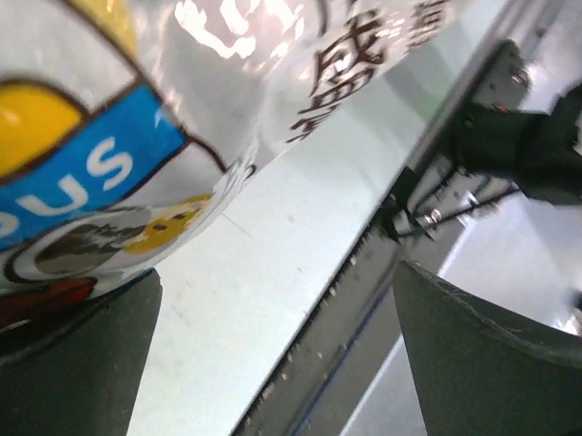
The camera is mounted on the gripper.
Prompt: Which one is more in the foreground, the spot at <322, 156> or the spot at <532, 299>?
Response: the spot at <322, 156>

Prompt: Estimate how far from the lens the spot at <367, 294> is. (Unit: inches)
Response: 15.0 inches

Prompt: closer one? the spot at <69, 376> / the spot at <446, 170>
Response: the spot at <69, 376>

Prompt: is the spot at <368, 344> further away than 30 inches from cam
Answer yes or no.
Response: no

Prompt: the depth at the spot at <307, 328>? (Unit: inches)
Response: 13.9 inches

